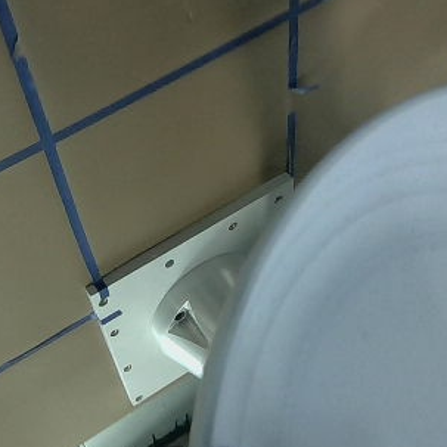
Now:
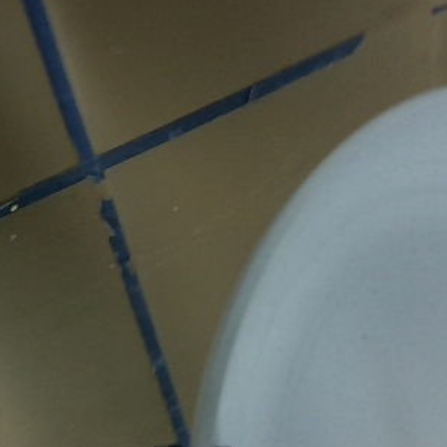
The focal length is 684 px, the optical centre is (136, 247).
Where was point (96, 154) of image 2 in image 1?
out of view
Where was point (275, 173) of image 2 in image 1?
out of view
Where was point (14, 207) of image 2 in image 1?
out of view
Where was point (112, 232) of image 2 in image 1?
out of view
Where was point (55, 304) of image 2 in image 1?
out of view
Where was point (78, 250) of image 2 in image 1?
out of view
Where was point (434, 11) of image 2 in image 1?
out of view
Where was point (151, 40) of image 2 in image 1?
out of view
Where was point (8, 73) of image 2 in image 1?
out of view
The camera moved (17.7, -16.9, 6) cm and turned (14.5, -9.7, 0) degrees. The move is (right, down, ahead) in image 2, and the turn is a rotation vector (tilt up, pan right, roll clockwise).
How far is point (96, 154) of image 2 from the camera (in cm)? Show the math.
In image 1: out of view, so can't triangulate
Depth ≈ 39.1 cm
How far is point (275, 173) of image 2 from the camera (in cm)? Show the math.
In image 1: out of view, so can't triangulate
Depth ≈ 44.9 cm
